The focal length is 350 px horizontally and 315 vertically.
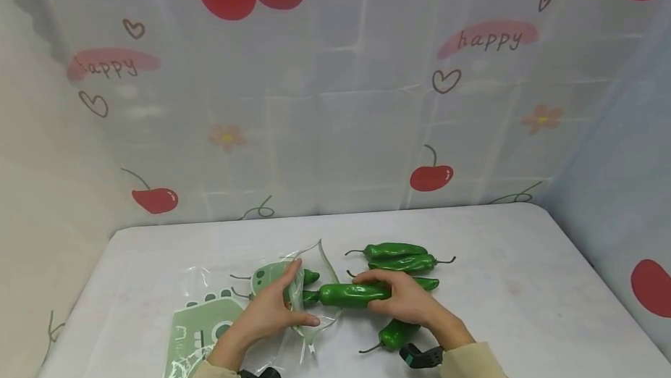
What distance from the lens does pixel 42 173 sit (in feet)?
1.98

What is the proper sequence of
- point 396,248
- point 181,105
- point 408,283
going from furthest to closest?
1. point 396,248
2. point 181,105
3. point 408,283

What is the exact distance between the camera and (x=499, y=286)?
2.129 feet

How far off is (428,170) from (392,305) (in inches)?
14.22

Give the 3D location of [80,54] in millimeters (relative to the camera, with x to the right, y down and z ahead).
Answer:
(-394, -230, 523)

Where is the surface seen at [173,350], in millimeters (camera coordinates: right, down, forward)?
(-269, 300, 555)

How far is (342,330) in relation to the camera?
58.8 cm

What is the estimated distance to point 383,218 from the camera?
83.8 cm

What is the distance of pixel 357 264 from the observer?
684 millimetres

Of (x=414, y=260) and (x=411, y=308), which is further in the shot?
(x=414, y=260)

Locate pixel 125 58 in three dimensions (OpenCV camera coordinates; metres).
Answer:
(-0.323, -0.222, 0.523)

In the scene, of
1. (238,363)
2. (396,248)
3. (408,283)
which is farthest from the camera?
(396,248)

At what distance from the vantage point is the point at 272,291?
0.53 m

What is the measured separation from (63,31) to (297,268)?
1.768ft

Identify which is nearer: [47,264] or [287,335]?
[287,335]

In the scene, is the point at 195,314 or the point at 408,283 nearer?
the point at 408,283

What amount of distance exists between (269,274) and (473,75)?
538 mm

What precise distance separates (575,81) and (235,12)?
22.93 inches

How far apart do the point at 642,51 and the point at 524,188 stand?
33.4cm

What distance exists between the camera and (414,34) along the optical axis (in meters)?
0.55

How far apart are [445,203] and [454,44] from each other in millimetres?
402

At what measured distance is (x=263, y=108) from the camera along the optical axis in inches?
24.52

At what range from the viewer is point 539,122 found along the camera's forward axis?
2.267 ft
